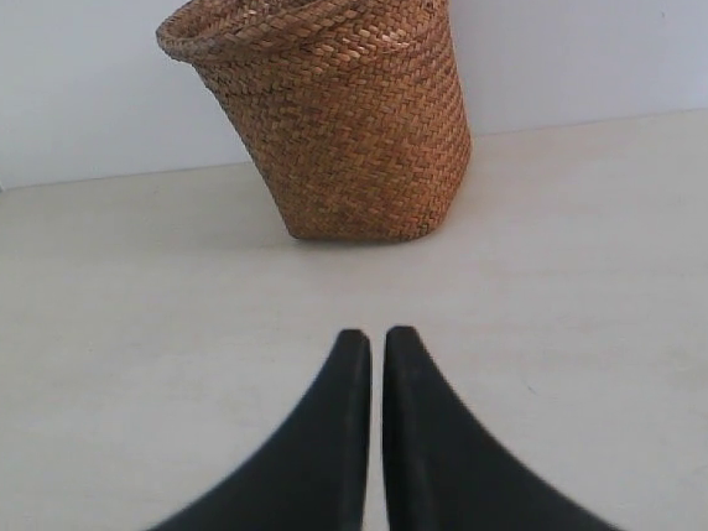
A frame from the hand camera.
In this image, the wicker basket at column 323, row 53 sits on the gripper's left.
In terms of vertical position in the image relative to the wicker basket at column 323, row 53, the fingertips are further down.
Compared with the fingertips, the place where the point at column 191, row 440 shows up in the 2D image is lower.
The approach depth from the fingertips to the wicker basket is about 35 cm.
